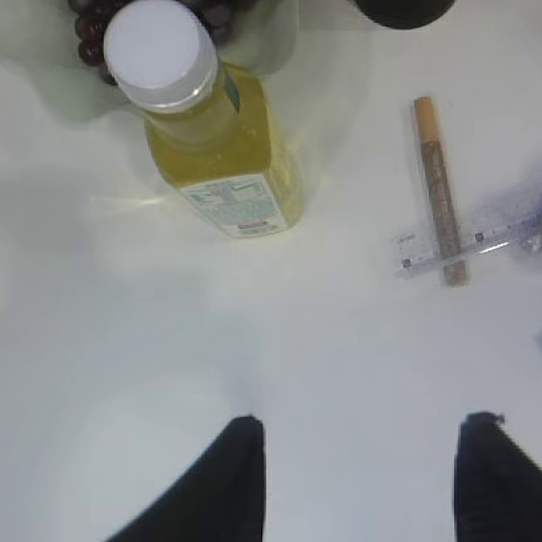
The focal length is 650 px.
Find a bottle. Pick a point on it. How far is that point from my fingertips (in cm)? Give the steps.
Where the fingertips would meet: pixel (359, 461), depth ~ 12.0 cm
Bottle: pixel (217, 147), depth ~ 30.2 cm
Forward = object depth - fingertip depth = 30.2 - 12.0 = 18.2 cm
Right of the fingertips ~ -6.2 cm
Down from the fingertips ~ -9.7 cm
Straight-line distance = sqrt(forward**2 + right**2 + down**2) = sqrt(18.2**2 + (-6.2)**2 + (-9.7)**2) = 21.5 cm
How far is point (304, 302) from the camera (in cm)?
43.5
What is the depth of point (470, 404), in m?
0.419
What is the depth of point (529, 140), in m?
0.441
